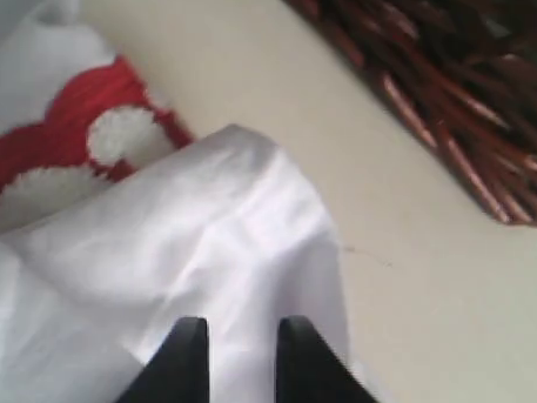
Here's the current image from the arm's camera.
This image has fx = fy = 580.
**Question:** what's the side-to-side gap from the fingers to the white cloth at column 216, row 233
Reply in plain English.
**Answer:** Looks like 0.8 centimeters left.

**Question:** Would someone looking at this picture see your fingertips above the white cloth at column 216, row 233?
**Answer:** No.

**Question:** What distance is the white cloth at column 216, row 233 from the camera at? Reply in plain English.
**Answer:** Around 16.1 centimeters.

